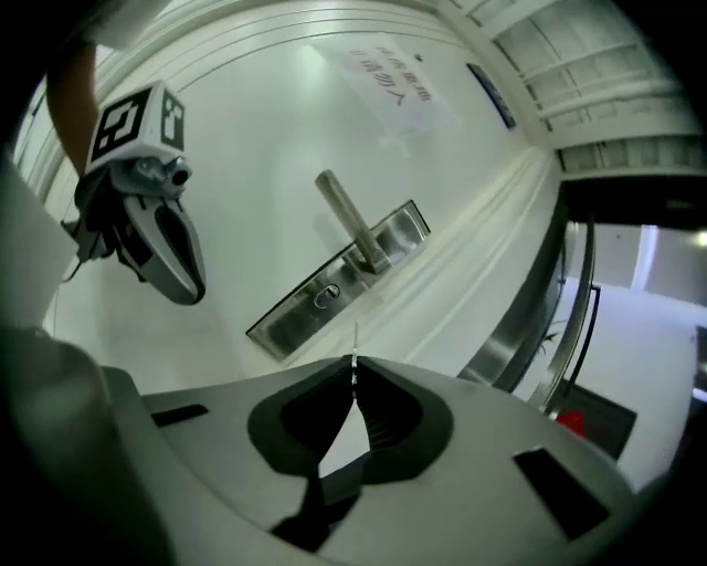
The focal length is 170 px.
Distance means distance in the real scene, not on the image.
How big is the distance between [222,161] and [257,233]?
0.382 ft

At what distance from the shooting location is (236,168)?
17.2cm

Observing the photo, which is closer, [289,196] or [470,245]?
[289,196]

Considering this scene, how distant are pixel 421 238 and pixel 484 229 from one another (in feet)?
0.47

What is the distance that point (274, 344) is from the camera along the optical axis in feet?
0.72

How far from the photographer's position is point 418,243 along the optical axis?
0.27 m

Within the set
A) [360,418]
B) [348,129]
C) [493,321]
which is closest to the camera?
[348,129]

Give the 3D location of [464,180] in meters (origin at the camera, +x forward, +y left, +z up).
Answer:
(0.289, -0.234, 0.212)

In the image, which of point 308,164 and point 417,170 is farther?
point 417,170

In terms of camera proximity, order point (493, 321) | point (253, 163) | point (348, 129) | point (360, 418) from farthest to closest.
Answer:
1. point (493, 321)
2. point (360, 418)
3. point (348, 129)
4. point (253, 163)

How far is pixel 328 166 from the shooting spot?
21.2cm

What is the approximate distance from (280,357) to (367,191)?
11.17 inches

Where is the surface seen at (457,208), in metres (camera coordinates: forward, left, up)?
(0.291, -0.207, 0.144)

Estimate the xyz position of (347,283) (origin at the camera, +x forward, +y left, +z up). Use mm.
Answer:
(236, 11, -6)

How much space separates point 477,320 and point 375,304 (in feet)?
0.82

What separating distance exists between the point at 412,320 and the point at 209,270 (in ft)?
0.99

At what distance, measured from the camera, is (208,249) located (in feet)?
0.59

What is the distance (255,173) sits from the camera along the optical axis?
183 mm

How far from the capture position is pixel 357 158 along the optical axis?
0.22 meters

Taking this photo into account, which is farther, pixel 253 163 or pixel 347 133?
pixel 347 133

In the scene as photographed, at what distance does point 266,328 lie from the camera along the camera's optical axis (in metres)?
0.21

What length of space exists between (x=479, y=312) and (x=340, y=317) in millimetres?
297

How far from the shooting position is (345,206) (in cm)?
16.5
